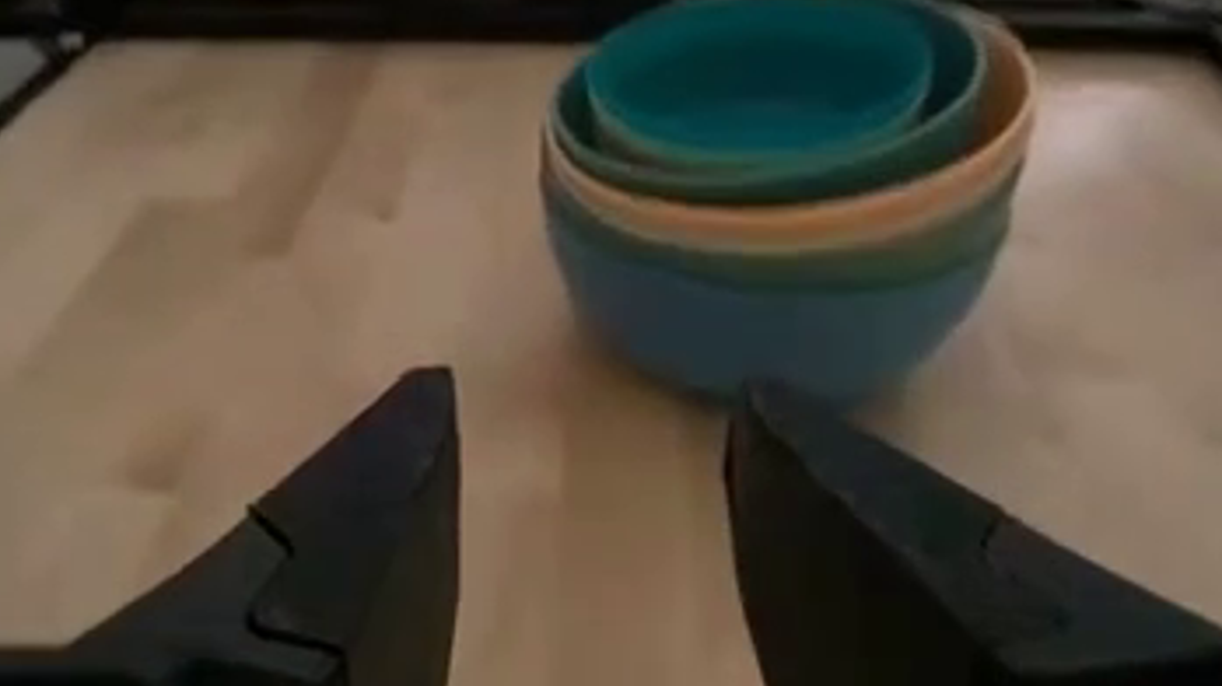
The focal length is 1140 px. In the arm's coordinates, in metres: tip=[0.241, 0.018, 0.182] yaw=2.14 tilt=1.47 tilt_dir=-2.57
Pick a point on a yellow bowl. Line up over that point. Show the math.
Yellow bowl: at (877, 218)
Going straight down, the gripper lands: below the image
Error right in the image ≈ 0.112 m
Error up in the image ≈ 0.222 m
Image right, in the arm's axes = (cos(yaw), sin(yaw)) = (cos(2.14), sin(2.14)) = (-0.539, 0.842)
Image up, in the arm's axes = (-sin(yaw), cos(yaw)) = (-0.842, -0.539)
Move = error right * image right + error up * image up = 0.112 * (-0.539, 0.842) + 0.222 * (-0.842, -0.539) = (-0.247, -0.025) m
Goal = tip + move = (0.241, 0.018) + (-0.247, -0.025) = (-0.006, -0.007) m
Length of the move = sqrt((-0.247)^2 + (-0.025)^2) = 0.248 m
Lined up already (within 0.02 m)? 0.248 >= 0.02, so no
